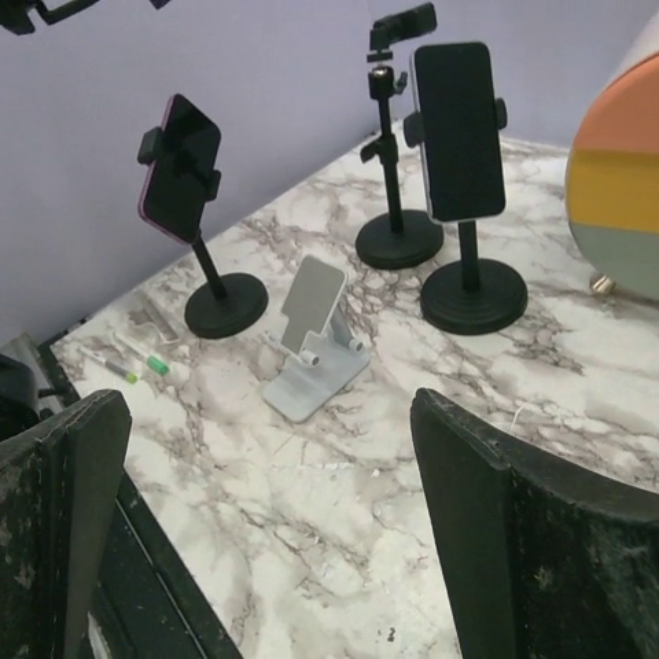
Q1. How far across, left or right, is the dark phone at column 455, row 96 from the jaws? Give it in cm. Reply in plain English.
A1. Seen from the wrist camera, the dark phone at column 455, row 96 is offset from the fingertips by 14.6 cm to the right.

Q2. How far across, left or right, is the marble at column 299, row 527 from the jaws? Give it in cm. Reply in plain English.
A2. Seen from the wrist camera, the marble at column 299, row 527 is offset from the fingertips by 1.7 cm to the right.

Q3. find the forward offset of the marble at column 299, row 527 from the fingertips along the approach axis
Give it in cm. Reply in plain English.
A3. Only counting the approach direction, the marble at column 299, row 527 is forward of the fingertip plane by 8.9 cm.

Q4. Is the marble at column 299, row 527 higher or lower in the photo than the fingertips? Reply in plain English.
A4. In the photo, the marble at column 299, row 527 appears lower than the fingertips.

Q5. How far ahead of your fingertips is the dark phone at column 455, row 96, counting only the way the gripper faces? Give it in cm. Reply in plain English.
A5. The approach-axis offset between the TCP and the dark phone at column 455, row 96 is 35.2 cm.

